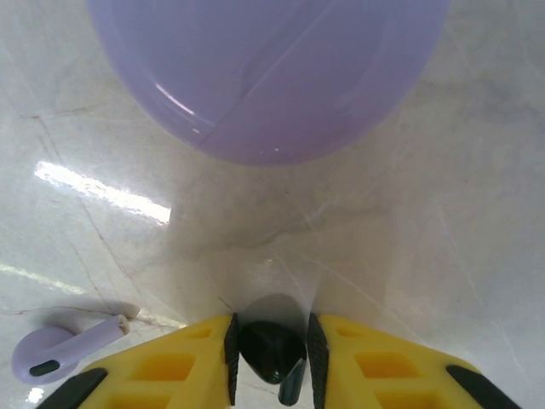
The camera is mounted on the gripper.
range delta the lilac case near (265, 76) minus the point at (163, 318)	-2.9 cm
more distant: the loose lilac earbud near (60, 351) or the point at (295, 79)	The loose lilac earbud near (60, 351)
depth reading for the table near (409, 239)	7.7 cm
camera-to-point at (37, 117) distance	6.8 cm
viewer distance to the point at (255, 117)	6.6 cm
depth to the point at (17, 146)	7.1 cm
